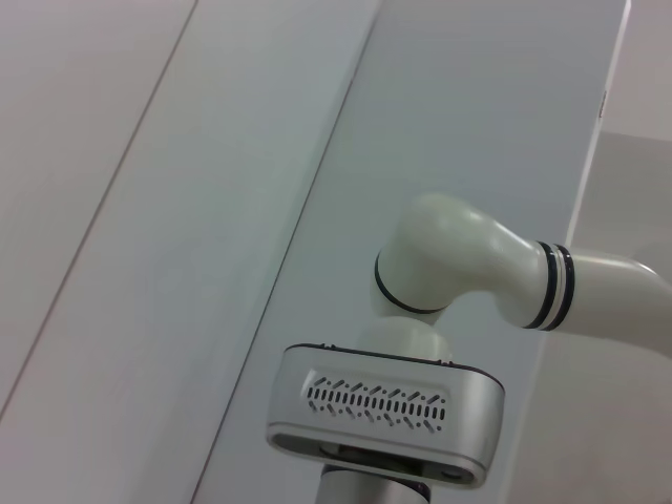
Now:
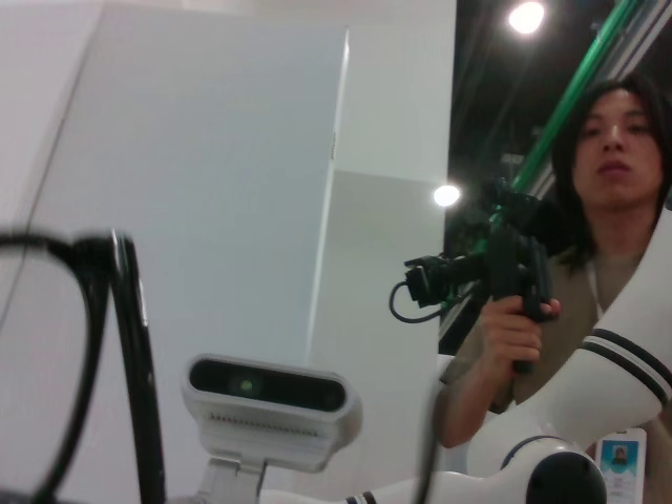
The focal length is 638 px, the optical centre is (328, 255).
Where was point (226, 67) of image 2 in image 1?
[498, 28]
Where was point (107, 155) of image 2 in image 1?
[384, 113]
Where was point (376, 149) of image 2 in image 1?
[656, 109]
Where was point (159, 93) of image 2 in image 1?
[433, 56]
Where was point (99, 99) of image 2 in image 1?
[380, 62]
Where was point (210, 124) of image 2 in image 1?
[478, 83]
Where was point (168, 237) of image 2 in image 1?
[430, 188]
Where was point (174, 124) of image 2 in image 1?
[445, 84]
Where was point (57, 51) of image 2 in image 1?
[350, 21]
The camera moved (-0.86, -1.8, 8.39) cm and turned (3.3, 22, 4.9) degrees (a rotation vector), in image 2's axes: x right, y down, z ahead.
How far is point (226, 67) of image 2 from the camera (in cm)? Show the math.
Same point in image 1: (498, 28)
Lens distortion: small
With the camera's turn undone = (498, 28) rotated by (-3.3, -22, -4.9) degrees = (231, 70)
Shift in x = 231 − 226 = 5 px, too small to triangulate
Depth by eye ≈ 95.6 cm
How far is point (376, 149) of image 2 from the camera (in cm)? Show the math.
Same point in image 1: (656, 109)
Lens distortion: small
With the camera's turn undone = (656, 109) rotated by (-3.3, -22, -4.9) degrees = (374, 146)
Shift in y = 146 − 149 = -3 px, too small to triangulate
Depth by eye ≈ 202.0 cm
